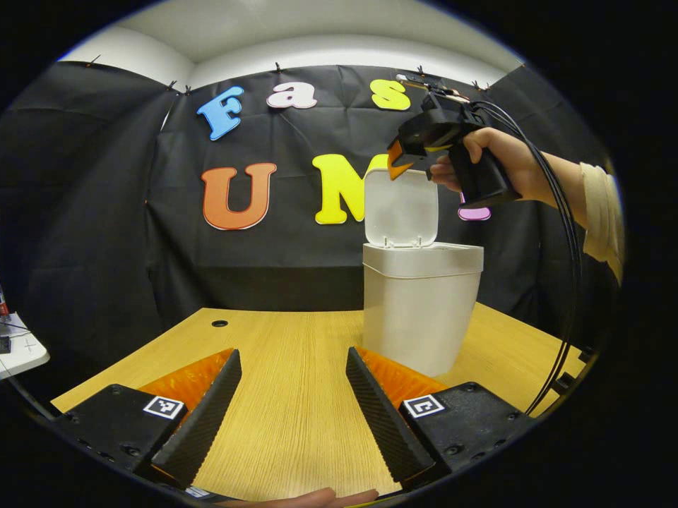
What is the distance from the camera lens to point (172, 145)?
67.1 cm

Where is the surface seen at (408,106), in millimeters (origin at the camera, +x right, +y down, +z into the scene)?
(374, -784, 823)

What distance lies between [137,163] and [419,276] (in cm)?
104.6

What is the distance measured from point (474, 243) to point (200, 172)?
1.178 m

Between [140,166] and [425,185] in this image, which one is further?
[140,166]

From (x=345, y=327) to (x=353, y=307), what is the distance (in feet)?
0.546

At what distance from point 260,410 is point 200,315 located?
54.2 centimetres

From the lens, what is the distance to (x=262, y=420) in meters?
0.248

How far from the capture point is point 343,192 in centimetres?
79.9

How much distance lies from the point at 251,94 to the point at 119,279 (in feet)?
3.483

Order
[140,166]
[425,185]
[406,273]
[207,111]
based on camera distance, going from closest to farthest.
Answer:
[406,273] → [425,185] → [140,166] → [207,111]

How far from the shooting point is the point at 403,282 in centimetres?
31.6

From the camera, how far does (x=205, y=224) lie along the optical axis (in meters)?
0.722

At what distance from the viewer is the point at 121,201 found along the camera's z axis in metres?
0.517

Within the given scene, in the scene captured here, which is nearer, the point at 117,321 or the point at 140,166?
the point at 117,321

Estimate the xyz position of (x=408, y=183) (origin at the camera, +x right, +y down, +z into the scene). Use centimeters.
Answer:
(16.3, -17.9, 47.6)

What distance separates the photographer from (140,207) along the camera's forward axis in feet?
2.012

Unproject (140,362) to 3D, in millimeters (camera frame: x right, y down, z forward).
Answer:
(-438, 287, 307)

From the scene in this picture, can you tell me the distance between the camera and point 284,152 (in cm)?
77.0

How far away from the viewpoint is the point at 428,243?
0.498 m

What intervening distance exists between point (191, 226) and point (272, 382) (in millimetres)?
691

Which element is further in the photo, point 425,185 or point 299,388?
point 425,185

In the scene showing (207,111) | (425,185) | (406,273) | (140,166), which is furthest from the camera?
(207,111)
